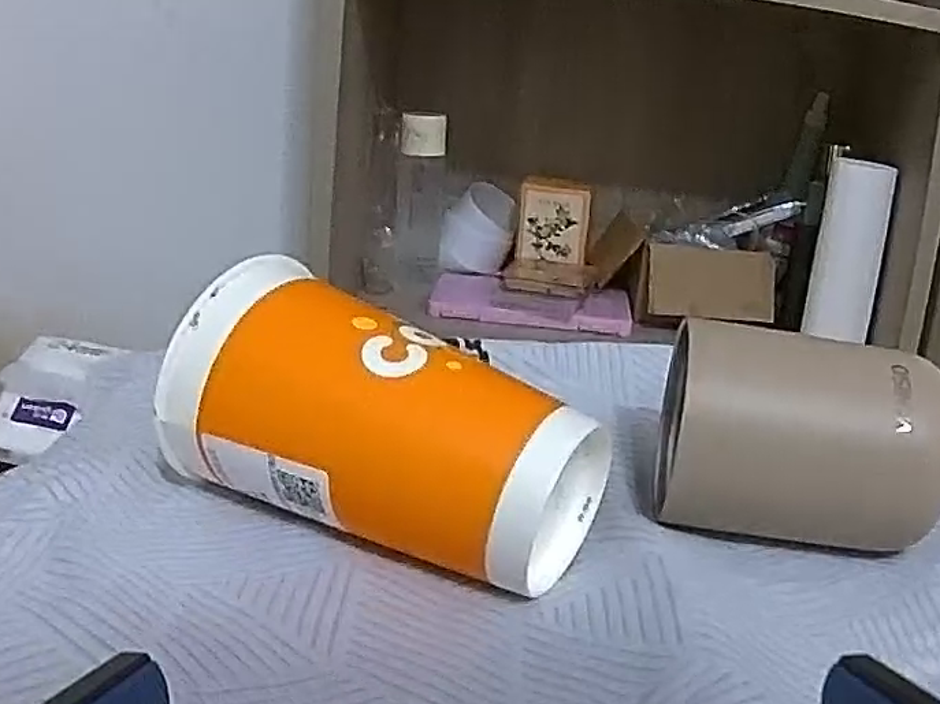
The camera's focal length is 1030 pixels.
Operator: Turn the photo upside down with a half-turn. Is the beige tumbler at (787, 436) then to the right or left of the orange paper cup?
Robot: Left.
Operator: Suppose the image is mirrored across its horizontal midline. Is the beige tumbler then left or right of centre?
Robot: Right.
